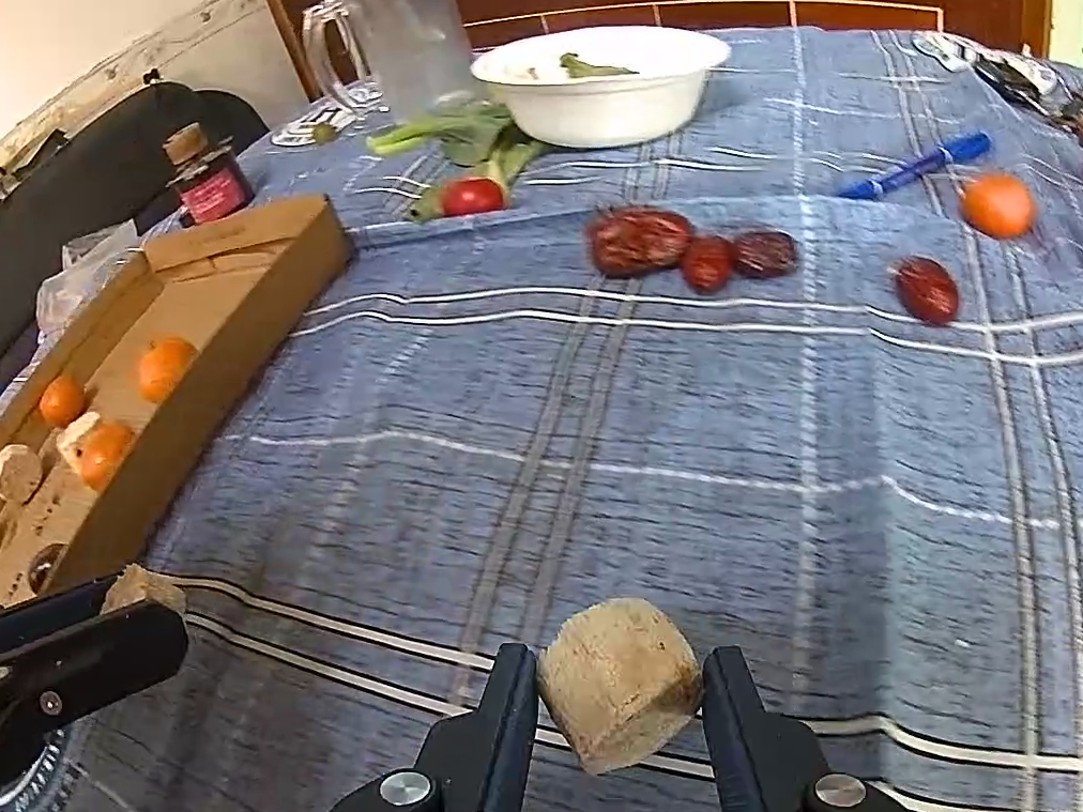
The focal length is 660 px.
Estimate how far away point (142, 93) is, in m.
0.920
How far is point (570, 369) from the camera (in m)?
0.236
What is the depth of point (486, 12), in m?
0.857
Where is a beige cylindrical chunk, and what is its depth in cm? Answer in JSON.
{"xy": [623, 705], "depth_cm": 10.4}
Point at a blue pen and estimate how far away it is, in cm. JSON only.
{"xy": [918, 166], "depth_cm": 27.9}
